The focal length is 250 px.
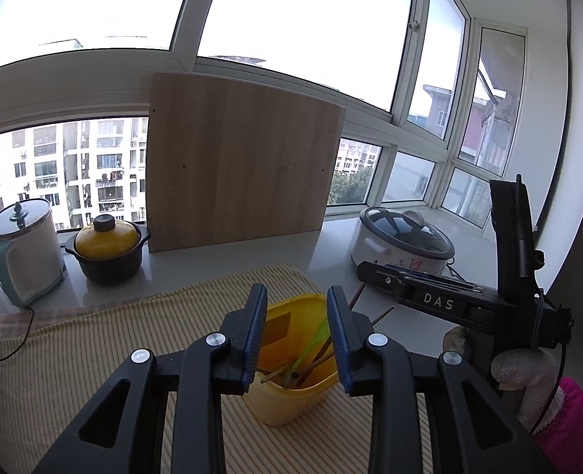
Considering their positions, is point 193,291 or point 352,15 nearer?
point 193,291

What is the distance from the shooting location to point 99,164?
46.4 cm

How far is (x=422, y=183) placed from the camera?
1.463 meters

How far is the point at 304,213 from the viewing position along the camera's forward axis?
2.565 ft

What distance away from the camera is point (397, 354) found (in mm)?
69

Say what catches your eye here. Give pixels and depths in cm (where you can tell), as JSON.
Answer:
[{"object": "green utensil", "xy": [315, 340], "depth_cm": 32.5}, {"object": "striped yellow cloth", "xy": [83, 358]}, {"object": "yellow plastic holder", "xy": [291, 399], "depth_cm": 19.6}, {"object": "white kettle", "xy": [27, 252]}, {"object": "yellow lid", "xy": [109, 252], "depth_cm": 38.0}, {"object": "wooden board", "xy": [238, 162], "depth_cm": 58.0}]

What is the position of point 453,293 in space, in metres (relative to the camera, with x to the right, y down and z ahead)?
(0.096, 0.035, 0.125)

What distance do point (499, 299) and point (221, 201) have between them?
587 millimetres

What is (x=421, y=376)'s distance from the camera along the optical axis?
63 mm

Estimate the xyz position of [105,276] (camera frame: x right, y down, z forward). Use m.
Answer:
(-0.360, 0.079, 0.386)

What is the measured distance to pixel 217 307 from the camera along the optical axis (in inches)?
17.43

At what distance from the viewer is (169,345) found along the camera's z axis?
34.0 centimetres

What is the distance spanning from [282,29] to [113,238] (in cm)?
69.8

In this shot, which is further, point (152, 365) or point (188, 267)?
point (188, 267)

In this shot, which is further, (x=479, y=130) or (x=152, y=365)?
(x=479, y=130)

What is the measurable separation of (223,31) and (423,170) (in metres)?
1.369

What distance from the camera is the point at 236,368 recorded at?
0.071 meters

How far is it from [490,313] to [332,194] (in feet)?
3.001
